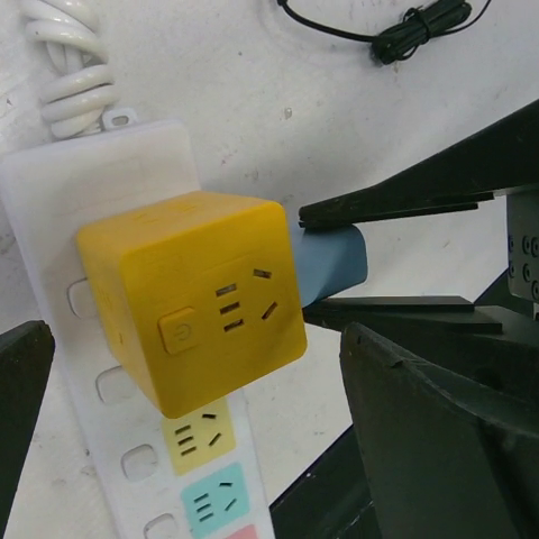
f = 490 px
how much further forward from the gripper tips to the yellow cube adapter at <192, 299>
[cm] 0.9 cm
